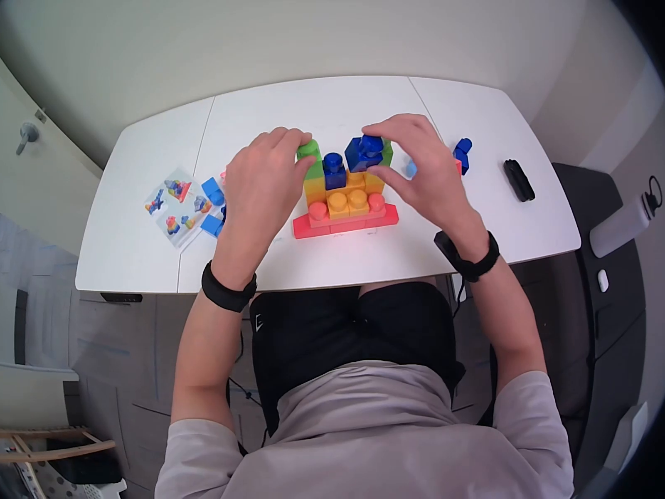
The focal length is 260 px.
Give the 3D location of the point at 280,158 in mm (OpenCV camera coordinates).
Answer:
(-51, -91, 240)

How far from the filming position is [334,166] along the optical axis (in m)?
0.348

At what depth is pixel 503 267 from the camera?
0.297 meters

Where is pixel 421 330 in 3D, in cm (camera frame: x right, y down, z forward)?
(18.4, 16.4, 48.4)

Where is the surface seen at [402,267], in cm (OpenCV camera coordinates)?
(13.5, 3.4, 48.2)

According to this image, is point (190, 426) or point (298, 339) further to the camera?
point (298, 339)

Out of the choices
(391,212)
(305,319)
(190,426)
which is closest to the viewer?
(190,426)

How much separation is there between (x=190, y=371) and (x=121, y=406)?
4.719ft

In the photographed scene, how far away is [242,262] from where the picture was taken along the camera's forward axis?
0.847 ft

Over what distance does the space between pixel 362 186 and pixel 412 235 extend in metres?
0.158

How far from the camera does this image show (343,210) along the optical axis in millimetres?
400

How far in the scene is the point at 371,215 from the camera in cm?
42.0

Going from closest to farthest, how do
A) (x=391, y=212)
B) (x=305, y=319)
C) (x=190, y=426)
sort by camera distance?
(x=190, y=426)
(x=391, y=212)
(x=305, y=319)

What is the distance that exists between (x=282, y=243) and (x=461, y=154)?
0.432m

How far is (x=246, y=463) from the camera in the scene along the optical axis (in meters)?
0.201

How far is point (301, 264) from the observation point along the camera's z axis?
1.500 ft

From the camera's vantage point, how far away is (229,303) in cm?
27.0

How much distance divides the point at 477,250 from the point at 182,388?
1.410 feet

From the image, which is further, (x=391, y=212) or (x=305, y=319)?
(x=305, y=319)

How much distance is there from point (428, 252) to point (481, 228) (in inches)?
8.32

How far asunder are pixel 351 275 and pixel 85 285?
2.314 ft

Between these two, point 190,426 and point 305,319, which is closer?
point 190,426

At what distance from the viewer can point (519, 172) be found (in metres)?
0.498
